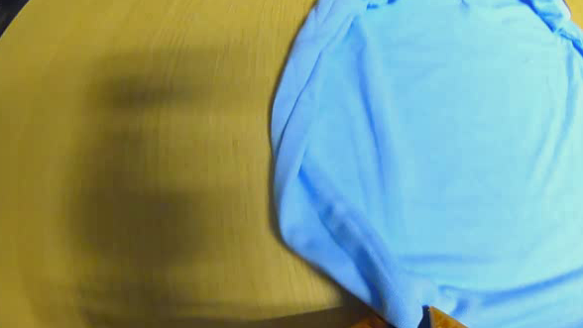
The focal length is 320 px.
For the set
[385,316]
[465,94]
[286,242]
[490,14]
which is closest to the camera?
[385,316]

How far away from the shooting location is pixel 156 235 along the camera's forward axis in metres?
0.150

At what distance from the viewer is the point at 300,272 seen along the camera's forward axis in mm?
143

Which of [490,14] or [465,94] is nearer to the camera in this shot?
[465,94]

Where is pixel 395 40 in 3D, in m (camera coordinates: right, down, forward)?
(0.066, -0.100, 0.200)

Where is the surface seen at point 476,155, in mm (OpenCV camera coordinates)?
(108, -7, 164)

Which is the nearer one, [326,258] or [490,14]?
[326,258]

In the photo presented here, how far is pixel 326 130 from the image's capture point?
0.169 m

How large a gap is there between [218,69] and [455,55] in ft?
0.544

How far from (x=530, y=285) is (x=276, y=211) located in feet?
0.496

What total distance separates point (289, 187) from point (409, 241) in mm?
67

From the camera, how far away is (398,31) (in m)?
0.204

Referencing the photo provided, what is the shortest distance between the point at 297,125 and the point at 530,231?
0.505ft

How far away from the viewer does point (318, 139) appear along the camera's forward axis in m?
0.166

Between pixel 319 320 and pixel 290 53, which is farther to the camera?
pixel 290 53

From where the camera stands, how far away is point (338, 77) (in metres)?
0.184

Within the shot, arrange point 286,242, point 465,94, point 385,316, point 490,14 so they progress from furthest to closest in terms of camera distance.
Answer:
point 490,14 > point 465,94 > point 286,242 > point 385,316

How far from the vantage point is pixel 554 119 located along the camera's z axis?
0.177m

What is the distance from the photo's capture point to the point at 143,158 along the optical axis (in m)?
0.167

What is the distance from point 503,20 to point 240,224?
0.295 m

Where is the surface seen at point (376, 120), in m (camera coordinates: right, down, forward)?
(0.046, -0.028, 0.170)

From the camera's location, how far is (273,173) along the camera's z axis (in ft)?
0.533

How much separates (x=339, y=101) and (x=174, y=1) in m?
0.184
